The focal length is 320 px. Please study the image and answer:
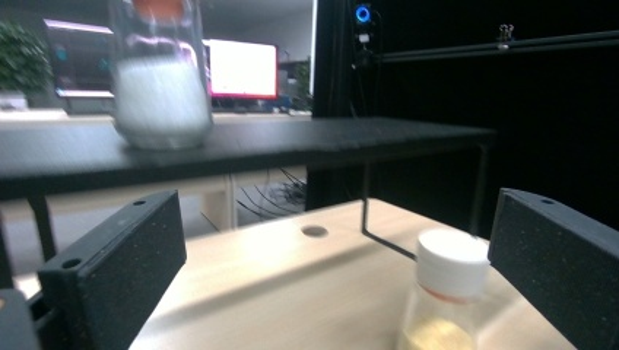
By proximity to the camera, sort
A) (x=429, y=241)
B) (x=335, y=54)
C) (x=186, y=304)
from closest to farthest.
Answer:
(x=429, y=241), (x=186, y=304), (x=335, y=54)

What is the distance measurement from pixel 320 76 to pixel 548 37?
873mm

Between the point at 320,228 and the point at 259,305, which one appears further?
the point at 320,228

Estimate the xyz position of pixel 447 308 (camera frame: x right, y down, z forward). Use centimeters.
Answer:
(10.6, 10.2, 24.2)

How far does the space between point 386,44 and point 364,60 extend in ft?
0.470

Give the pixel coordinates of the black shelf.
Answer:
(292,143)

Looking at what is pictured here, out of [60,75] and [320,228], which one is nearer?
[320,228]

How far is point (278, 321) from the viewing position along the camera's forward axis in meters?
0.342

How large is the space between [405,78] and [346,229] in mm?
1113

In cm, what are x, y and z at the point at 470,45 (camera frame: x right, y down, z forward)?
(63.3, -50.8, 123.3)

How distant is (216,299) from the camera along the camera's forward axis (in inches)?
14.62

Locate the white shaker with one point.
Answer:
(159, 80)

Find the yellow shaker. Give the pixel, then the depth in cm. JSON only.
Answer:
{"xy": [444, 290], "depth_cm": 22.9}

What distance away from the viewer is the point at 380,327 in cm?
33.9

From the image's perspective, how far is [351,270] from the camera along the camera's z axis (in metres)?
0.449

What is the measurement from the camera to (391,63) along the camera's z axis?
5.046ft

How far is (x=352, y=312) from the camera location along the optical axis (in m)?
0.361

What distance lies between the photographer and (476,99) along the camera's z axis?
1.205m

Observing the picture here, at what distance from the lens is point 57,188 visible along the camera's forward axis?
189 mm

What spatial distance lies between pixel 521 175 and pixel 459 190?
0.700 ft
